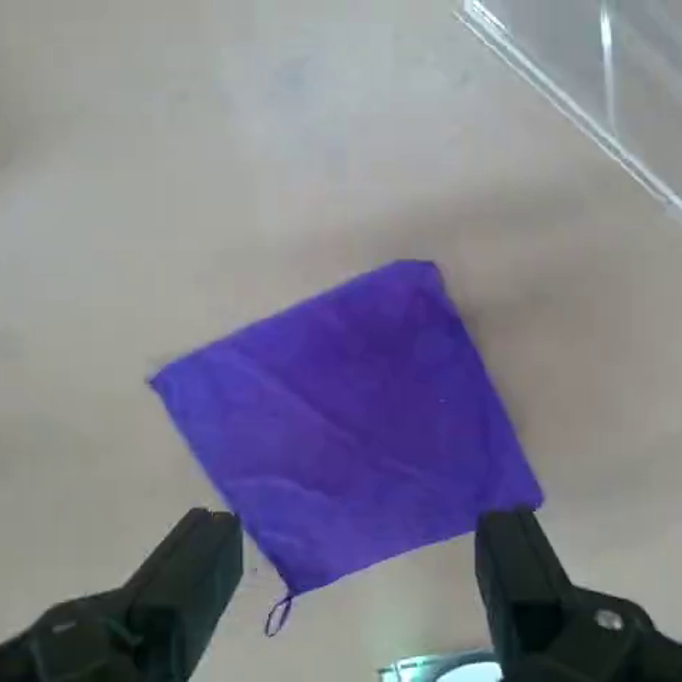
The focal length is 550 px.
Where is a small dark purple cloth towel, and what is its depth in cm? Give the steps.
Position in the image: (344, 419)
Edges: (222, 493), (487, 374)
Size in the image = sqrt((487 - 222)^2 + (493 - 374)^2) = 290 px
Physical size: about 28.7 cm
Depth = focal length * physical size / size in the image = 550 * 28.7 / 290 = 54.4 cm
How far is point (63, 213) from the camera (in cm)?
45.2
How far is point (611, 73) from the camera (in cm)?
41.2
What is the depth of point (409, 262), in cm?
46.4
